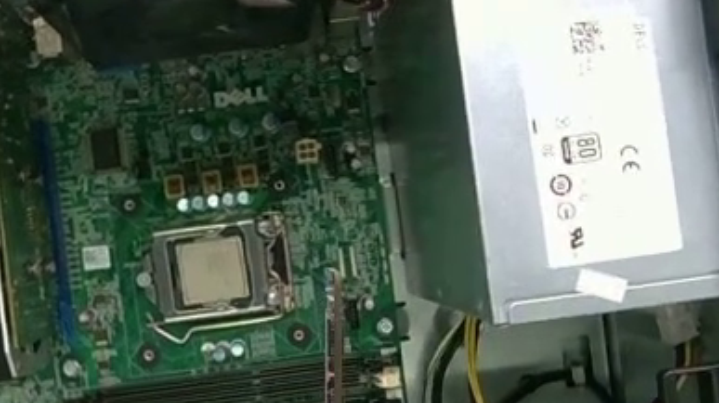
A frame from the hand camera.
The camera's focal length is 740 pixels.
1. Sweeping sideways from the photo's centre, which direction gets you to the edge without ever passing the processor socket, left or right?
right
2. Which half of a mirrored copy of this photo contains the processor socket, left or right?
right
